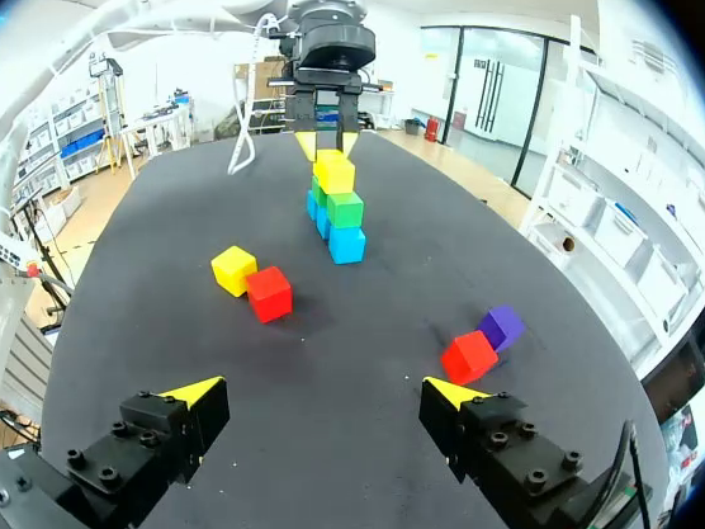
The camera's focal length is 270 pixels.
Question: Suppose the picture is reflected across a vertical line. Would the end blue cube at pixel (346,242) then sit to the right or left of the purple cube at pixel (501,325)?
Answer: Right.

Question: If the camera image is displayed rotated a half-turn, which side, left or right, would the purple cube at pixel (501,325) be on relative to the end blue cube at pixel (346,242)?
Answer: Left.

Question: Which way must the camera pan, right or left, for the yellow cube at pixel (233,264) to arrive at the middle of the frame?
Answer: Left.

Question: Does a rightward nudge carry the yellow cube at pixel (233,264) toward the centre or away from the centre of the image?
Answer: Toward the centre.

